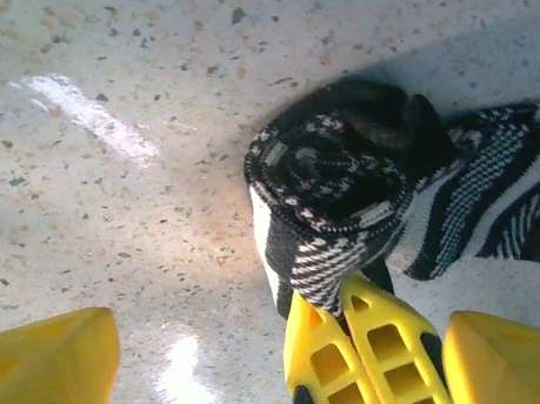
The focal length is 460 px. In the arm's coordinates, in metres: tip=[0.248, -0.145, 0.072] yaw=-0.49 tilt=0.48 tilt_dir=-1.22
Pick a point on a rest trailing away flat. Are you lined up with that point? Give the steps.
Rest trailing away flat: pixel (532, 190)
Where the gripper would land: (203, 139)
Gap right in the image ≈ 0.133 m
Gap up in the image ≈ -0.057 m
Image right, in the arm's axes = (cos(yaw), sin(yaw)) = (cos(-0.49), sin(-0.49)) = (0.882, -0.471)
Image up, in the arm's axes = (-sin(yaw), cos(yaw)) = (0.471, 0.882)
Move = gap right × image right + gap up × image up = 0.133 × (0.882, -0.471) + (-0.057) × (0.471, 0.882) = (0.090, -0.113) m
New position = tip + move = (0.248, -0.145) + (0.090, -0.113) = (0.338, -0.258) m
Distance to move = √(0.090² + (-0.113)²) = 0.144 m
Lined up (within 0.02 m)? 0.144 ≥ 0.02, so no
